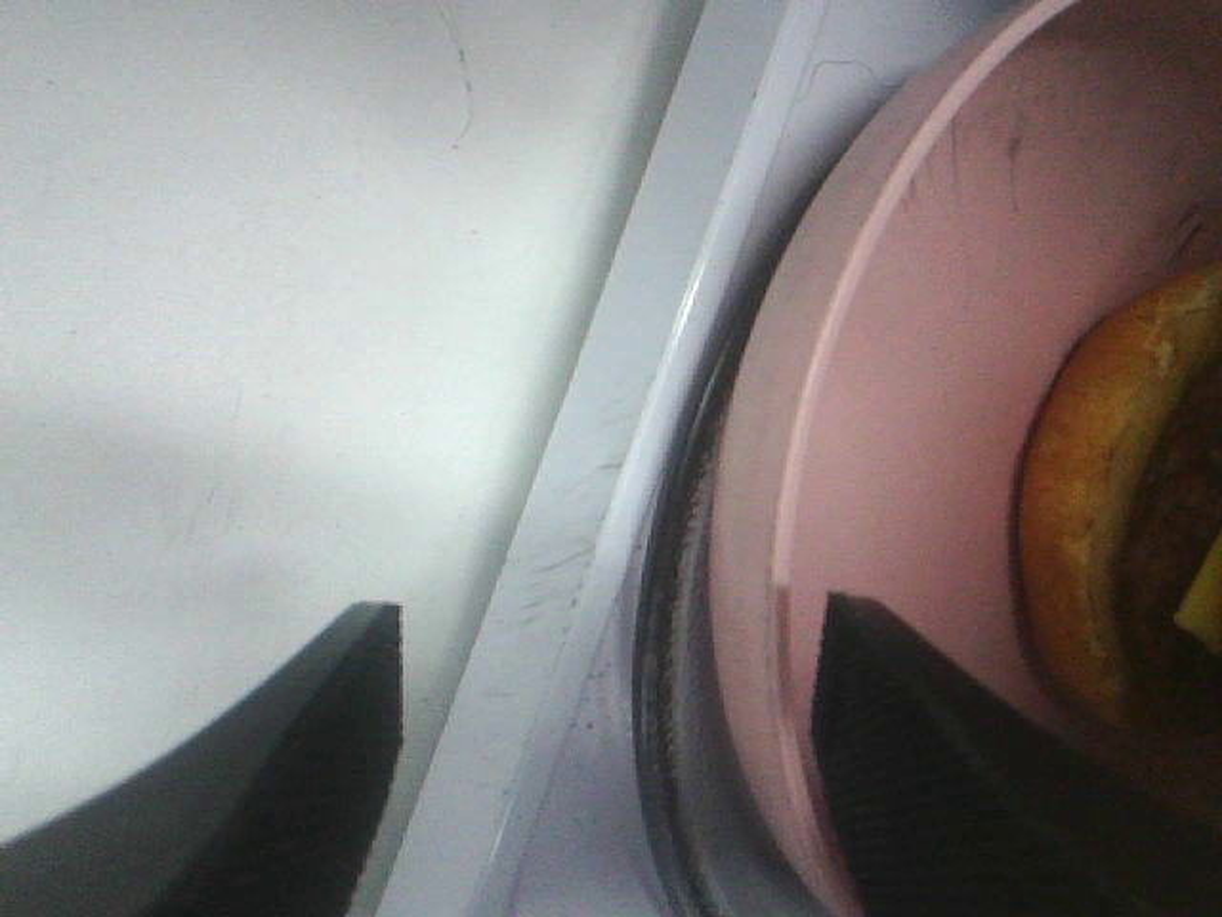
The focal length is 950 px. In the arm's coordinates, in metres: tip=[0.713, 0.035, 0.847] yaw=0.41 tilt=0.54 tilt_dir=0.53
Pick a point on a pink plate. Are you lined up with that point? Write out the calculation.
Pink plate: at (1033, 182)
Spot straight below the gripper: (374, 458)
Gap right in the picture: about 0.131 m
Gap up in the picture: about 0.055 m
Picture right, in the arm's axes = (cos(yaw), sin(yaw)) = (cos(0.41), sin(0.41)) = (0.917, 0.399)
Picture up, in the arm's axes = (-sin(yaw), cos(yaw)) = (-0.399, 0.917)
Move = gap right * picture right + gap up * picture up = 0.131 * (0.917, 0.399) + 0.055 * (-0.399, 0.917) = (0.098, 0.103) m
Goal = tip + move = (0.713, 0.035) + (0.098, 0.103) = (0.811, 0.138) m
Length of the move = sqrt(0.098^2 + 0.103^2) = 0.142 m
Lined up (within 0.02 m)? 0.142 >= 0.02, so no
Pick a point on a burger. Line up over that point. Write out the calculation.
Burger: at (1121, 463)
Spot straight below the gripper: (374, 458)
Gap right in the picture: about 0.135 m
Gap up in the picture: about -0.001 m
Picture right, in the arm's axes = (cos(yaw), sin(yaw)) = (cos(0.41), sin(0.41)) = (0.917, 0.399)
Picture up, in the arm's axes = (-sin(yaw), cos(yaw)) = (-0.399, 0.917)
Move = gap right * picture right + gap up * picture up = 0.135 * (0.917, 0.399) + (-0.001) * (-0.399, 0.917) = (0.124, 0.053) m
Goal = tip + move = (0.713, 0.035) + (0.124, 0.053) = (0.837, 0.088) m
Length of the move = sqrt(0.124^2 + 0.053^2) = 0.135 m
Lined up before the move (within 0.02 m)? 0.135 >= 0.02, so no
